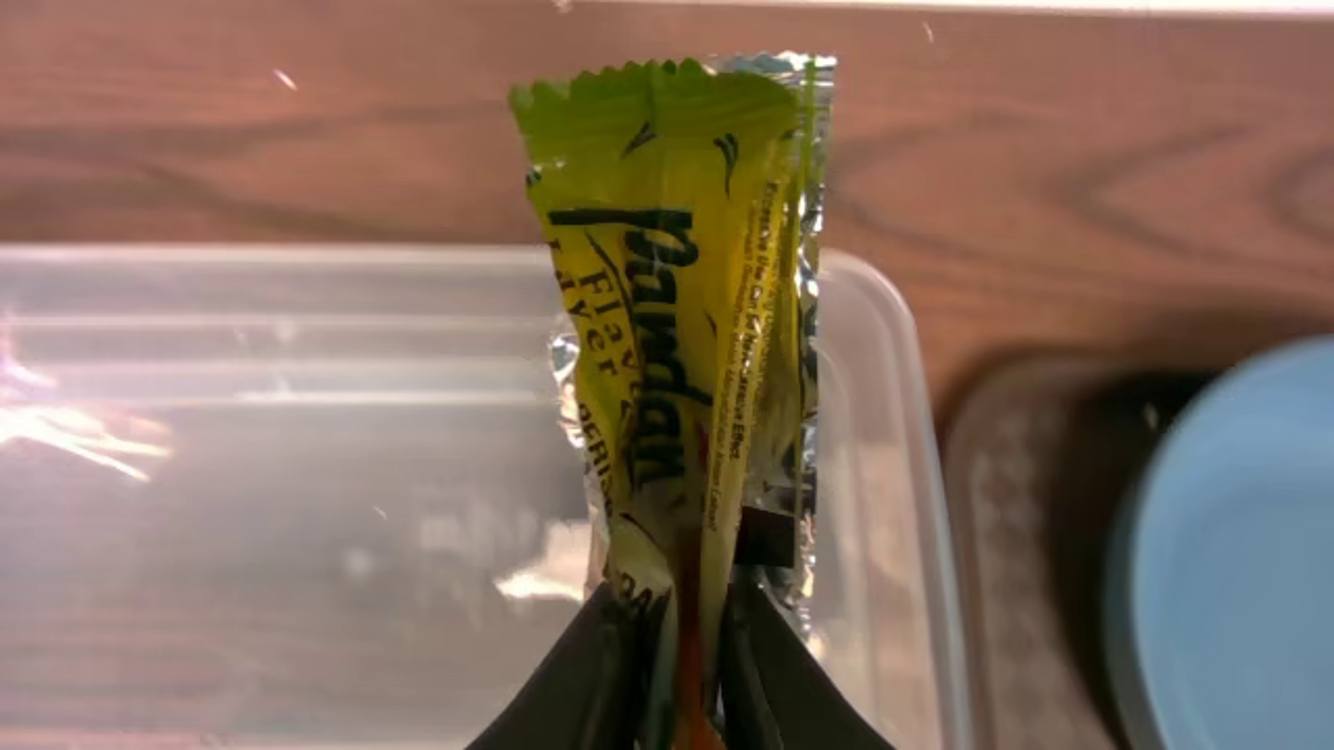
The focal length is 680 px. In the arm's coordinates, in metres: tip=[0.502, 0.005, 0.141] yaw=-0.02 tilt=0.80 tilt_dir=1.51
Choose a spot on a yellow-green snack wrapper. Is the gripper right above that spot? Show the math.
Yellow-green snack wrapper: pixel (674, 407)
Where the gripper would land: (666, 615)
Error right in the image ≈ 0.000 m
Error up in the image ≈ 0.024 m
Image right, in the arm's axes = (cos(yaw), sin(yaw)) = (cos(-0.02), sin(-0.02)) = (1.000, -0.020)
Image up, in the arm's axes = (-sin(yaw), cos(yaw)) = (0.020, 1.000)
Move = error right * image right + error up * image up = 0.000 * (1.000, -0.020) + 0.024 * (0.020, 1.000) = (0.000, 0.024) m
Target = tip + move = (0.502, 0.005) + (0.000, 0.024) = (0.502, 0.029) m
Distance to move = sqrt(0.000^2 + 0.024^2) = 0.024 m
Lined up (within 0.02 m)? 0.024 >= 0.02, so no
